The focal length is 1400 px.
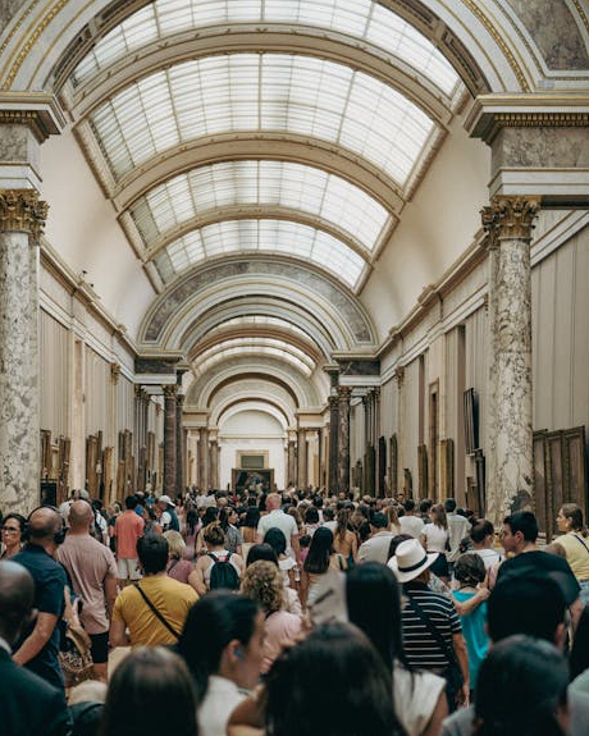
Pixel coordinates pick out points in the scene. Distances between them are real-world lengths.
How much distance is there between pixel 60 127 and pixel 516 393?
736cm

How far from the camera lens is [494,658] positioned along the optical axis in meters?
3.24

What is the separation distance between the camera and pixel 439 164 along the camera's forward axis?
95.3 ft

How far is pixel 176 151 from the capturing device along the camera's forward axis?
113ft

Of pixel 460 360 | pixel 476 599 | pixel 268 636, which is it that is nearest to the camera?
pixel 268 636

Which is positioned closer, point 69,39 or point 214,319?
point 69,39

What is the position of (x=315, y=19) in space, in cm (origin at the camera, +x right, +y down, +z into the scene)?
(42, -700, 2822)

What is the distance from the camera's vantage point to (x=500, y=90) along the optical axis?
62.5 feet

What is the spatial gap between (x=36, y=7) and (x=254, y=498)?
14.1 m

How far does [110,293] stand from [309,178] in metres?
6.68

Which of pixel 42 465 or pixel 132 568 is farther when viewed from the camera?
pixel 42 465

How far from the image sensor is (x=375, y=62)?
27357 millimetres

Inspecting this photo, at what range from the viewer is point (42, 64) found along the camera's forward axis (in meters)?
18.9

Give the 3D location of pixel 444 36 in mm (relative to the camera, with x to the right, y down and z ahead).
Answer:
(2145, -4729, 20045)

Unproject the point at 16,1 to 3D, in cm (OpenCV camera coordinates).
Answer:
(-379, -498, 1906)

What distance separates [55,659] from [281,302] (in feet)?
149

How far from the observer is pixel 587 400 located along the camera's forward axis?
20125 millimetres

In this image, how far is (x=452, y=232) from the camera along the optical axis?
30361 millimetres

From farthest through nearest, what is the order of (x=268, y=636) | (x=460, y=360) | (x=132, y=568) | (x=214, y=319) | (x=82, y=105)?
(x=214, y=319) → (x=460, y=360) → (x=82, y=105) → (x=132, y=568) → (x=268, y=636)

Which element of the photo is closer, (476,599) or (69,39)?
(476,599)

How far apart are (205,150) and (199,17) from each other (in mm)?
7216

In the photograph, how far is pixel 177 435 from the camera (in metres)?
53.9

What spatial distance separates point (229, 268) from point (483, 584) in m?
39.3
